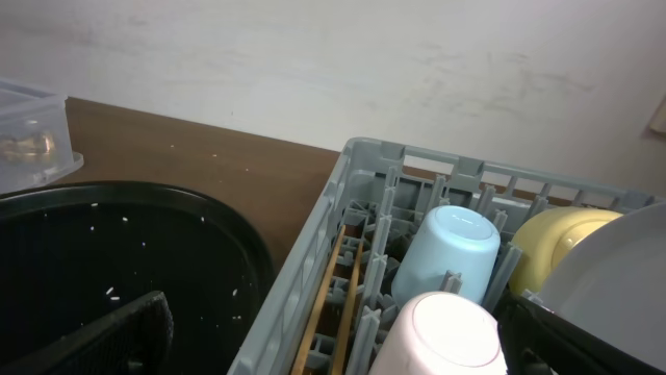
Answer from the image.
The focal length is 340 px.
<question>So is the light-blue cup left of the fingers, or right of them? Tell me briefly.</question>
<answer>Right, that's it.</answer>
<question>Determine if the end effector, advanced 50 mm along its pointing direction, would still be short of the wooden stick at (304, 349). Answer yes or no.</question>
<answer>yes</answer>
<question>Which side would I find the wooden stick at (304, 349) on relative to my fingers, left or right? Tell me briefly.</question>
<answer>left</answer>
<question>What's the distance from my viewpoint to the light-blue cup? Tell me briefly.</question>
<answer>Somewhere near 241 mm.</answer>
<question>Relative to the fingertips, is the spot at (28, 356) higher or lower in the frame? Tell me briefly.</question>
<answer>The spot at (28, 356) is lower in the frame.</answer>
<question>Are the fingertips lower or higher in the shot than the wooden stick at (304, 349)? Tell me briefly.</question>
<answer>In the shot, the fingertips appear higher than the wooden stick at (304, 349).</answer>
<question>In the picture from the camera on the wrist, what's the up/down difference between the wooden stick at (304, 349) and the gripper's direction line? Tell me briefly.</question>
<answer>143 mm down in the wrist view.</answer>
